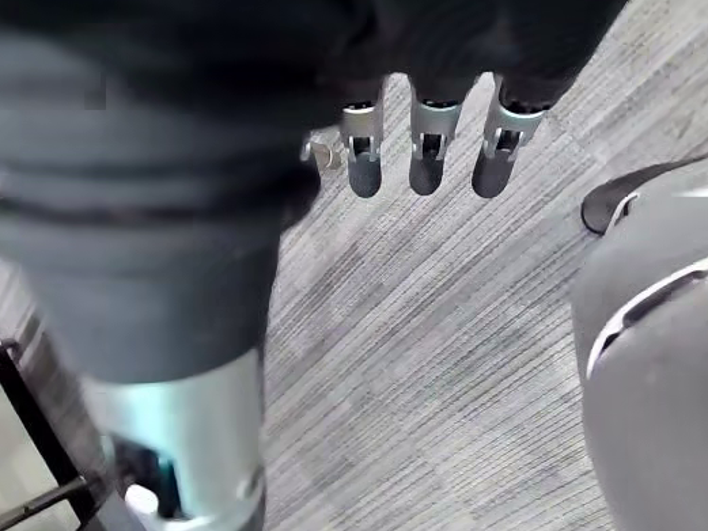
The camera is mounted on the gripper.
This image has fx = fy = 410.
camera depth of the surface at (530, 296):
56.8cm
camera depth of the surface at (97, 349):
6.4cm
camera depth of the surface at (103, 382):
6.8cm
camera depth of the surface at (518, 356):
58.5cm
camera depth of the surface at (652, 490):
12.0cm
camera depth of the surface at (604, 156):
50.7cm
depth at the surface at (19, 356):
109.9cm
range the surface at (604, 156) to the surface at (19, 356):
138.8cm
